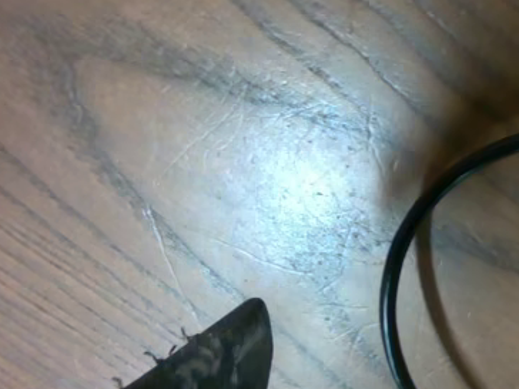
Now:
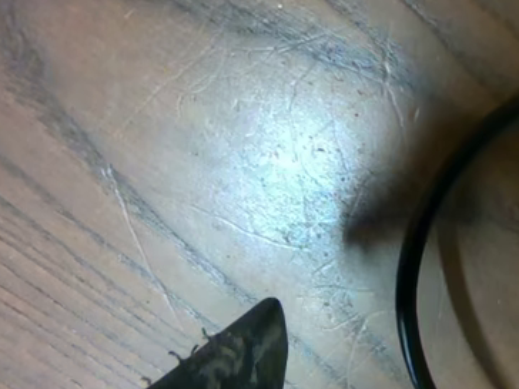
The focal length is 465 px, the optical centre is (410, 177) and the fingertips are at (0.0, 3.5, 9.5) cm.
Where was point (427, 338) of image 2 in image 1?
[411, 346]
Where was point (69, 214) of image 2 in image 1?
[115, 247]
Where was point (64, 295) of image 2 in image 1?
[110, 314]
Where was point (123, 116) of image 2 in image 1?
[160, 168]
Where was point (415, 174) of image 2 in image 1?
[396, 212]
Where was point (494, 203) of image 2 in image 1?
[459, 233]
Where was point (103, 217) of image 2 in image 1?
[143, 249]
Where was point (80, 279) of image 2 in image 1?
[124, 301]
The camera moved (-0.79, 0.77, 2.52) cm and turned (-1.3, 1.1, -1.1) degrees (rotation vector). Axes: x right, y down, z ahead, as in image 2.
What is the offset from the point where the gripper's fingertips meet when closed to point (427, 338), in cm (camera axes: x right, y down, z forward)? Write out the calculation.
Same point in image 1: (411, 346)
Lens distortion: small
Corrected for the turn = (411, 346) rotated by (1.3, -1.1, 1.1) degrees = (399, 334)
Parallax in x = 399 - 427 = -28 px
Pixels from centre = 399 - 410 = -11 px
Depth = (focal length · move right - pixels from centre · move ahead) / parallax = (465 · (-0.79) - (-11) · 2.52) / (-28) = (-367.35 - (-27.72)) / (-28) = -339.63 / (-28) = 12.1 cm
Right of the camera = (x - centre x) · depth / focal length = (427 - 410) · 12.1 / 465 = 0.4 cm
Down from the camera = (y - centre y) · depth / focal length = (338 - 177) · 12.1 / 465 = 4.2 cm
From the fingertips = (right, down, depth) - fingertips = (0.4, 4.2, 12.1) - (0.0, 3.5, 9.5) = (0.4, 0.7, 2.6) cm
If I closed now, would that point be between the fingertips? no
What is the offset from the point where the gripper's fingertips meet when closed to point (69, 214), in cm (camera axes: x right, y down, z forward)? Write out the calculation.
Same point in image 1: (115, 247)
Lens distortion: small
Corrected for the turn = (115, 247) rotated by (1.3, -1.1, 1.1) degrees = (102, 231)
Parallax in x = 102 - 69 = 33 px
Pixels from centre = 102 - 410 = -308 px
Depth = (focal length · move right - pixels from centre · move ahead) / parallax = (465 · (-0.79) - (-308) · 2.52) / 33 = (-367.35 - (-776.16)) / 33 = 408.81 / 33 = 12.4 cm
Right of the camera = (x - centre x) · depth / focal length = (69 - 410) · 12.4 / 465 = -9.1 cm
Down from the camera = (y - centre y) · depth / focal length = (214 - 177) · 12.4 / 465 = 1.0 cm
From the fingertips = (right, down, depth) - fingertips = (-9.1, 1.0, 12.4) - (0.0, 3.5, 9.5) = (-9.1, -2.5, 2.9) cm
If I closed now, would that point be between the fingertips? no
